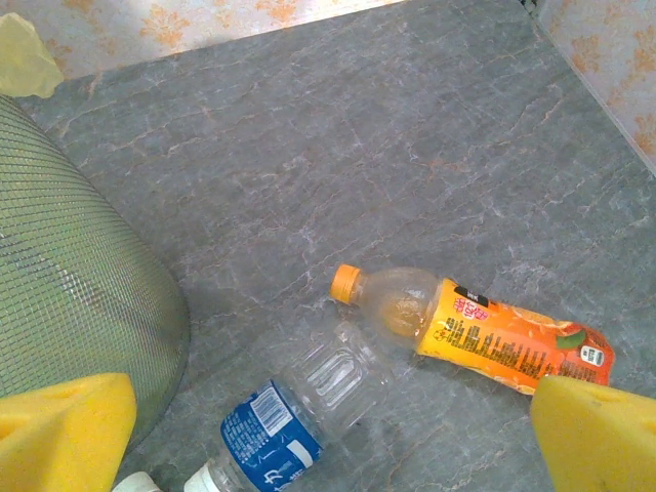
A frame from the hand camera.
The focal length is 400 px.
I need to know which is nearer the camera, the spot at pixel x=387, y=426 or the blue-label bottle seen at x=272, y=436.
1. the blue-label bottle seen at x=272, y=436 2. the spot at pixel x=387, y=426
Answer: 1
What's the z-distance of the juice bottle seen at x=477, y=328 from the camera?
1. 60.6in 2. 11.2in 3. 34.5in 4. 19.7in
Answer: 2
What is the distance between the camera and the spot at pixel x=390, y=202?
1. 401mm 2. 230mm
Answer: 1
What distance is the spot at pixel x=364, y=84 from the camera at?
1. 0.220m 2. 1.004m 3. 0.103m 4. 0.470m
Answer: 4
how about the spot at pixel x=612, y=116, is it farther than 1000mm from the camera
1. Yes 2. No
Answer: 2
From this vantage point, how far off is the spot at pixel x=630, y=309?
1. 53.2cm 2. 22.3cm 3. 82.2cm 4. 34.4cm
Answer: 4
